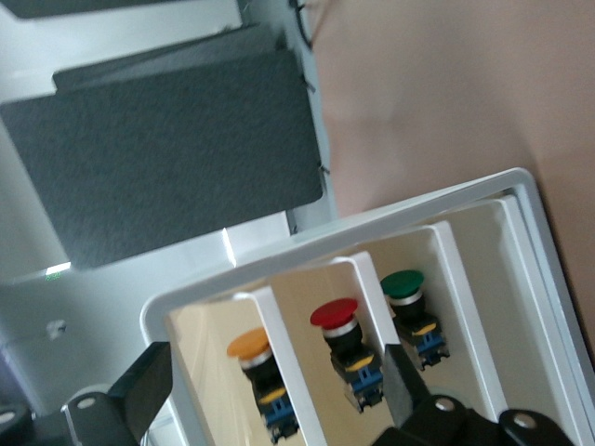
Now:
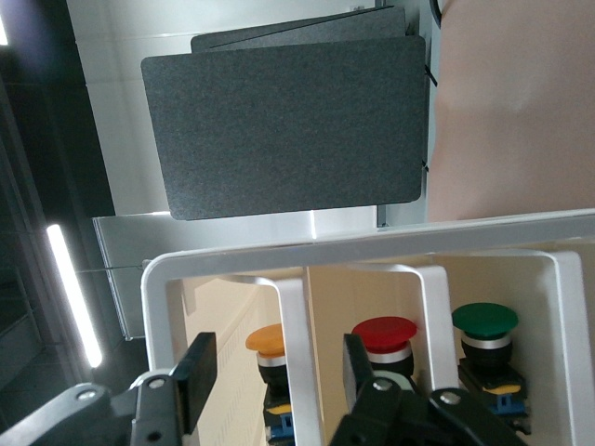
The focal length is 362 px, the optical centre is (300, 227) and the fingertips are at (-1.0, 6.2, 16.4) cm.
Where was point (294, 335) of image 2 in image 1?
[276, 330]
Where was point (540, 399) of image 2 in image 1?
[449, 328]
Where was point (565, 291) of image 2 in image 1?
[446, 249]
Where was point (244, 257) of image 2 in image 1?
[222, 280]
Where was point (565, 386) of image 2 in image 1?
[461, 314]
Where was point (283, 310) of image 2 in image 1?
[262, 314]
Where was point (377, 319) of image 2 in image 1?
[328, 303]
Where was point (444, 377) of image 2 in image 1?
[387, 335]
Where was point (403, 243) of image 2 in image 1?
[335, 242]
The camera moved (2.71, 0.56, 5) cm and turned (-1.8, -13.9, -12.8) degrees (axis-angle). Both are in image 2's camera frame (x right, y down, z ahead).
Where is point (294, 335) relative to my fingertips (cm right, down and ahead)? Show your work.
Same point in image 1: (276, 330)
Lens distortion: small
With the camera's turn undone = (276, 330) rotated by (1.8, 13.9, 12.8) degrees = (342, 320)
Parallax in x = 342 - 294 = 48 px
Pixels from centre = 342 - 300 = 42 px
Depth = (focal length × move right - pixels from centre × move ahead) / parallax = (362 × 2.71 - 42 × 5) / 48 = (981.02 - 210) / 48 = 771.02 / 48 = 16.1 cm
Right of the camera = (x - centre x) × depth / focal length = (294 - 300) × 16.1 / 362 = -0.3 cm
Down from the camera = (y - centre y) × depth / focal length = (335 - 227) × 16.1 / 362 = 4.8 cm
Offset = (right, down, depth) - fingertips = (-0.3, 4.8, 16.1) - (-1.0, 6.2, 16.4) = (0.7, -1.4, -0.3) cm
Would closing now pinch that exact spot? maybe
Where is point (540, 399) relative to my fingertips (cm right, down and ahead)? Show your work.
Same point in image 1: (449, 328)
Lens distortion: small
With the camera's turn undone = (449, 328) rotated by (1.8, 13.9, 12.8) degrees = (532, 373)
Parallax in y = 373 - 399 = -26 px
Pixels from centre = 373 - 227 = 146 px
Depth = (focal length × move down - pixels from centre × move ahead) / parallax = (362 × 0.56 - 146 × 5) / (-26) = (202.72 - 730) / (-26) = -527.28 / (-26) = 20.3 cm
Right of the camera ≈ 13.6 cm
Down from the camera ≈ 9.8 cm
Offset = (right, down, depth) - fingertips = (13.6, 9.8, 20.3) - (-1.0, 6.2, 16.4) = (14.6, 3.6, 3.9) cm
Would closing now pinch that exact spot? no
